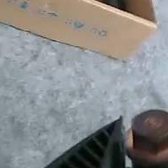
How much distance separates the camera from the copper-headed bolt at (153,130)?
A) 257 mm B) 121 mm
B
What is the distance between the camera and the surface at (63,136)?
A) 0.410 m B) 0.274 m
B
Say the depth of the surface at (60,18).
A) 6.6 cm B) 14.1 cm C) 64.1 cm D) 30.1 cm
D
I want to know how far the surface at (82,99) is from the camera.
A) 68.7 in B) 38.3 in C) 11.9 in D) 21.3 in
C
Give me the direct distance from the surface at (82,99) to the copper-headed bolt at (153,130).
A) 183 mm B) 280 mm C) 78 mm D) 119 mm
A
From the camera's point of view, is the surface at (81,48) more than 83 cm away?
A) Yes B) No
B
